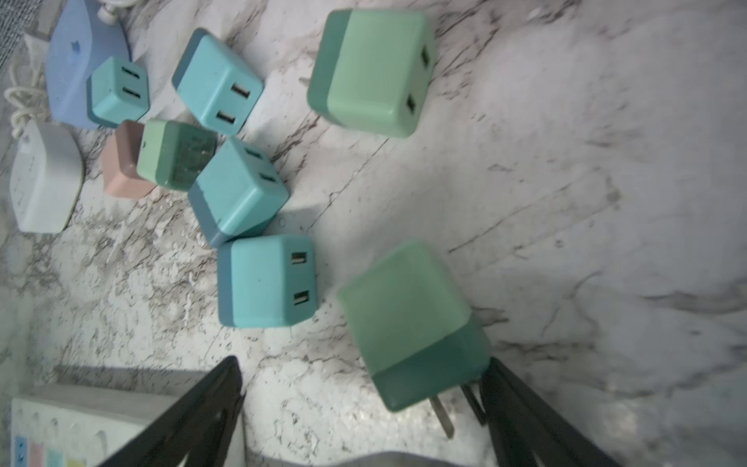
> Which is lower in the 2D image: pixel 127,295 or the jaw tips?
the jaw tips
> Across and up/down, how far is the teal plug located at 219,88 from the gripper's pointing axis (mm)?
left 79 mm, up 85 mm
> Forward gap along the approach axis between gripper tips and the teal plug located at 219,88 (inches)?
4 in
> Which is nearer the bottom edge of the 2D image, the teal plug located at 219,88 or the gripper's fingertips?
the gripper's fingertips
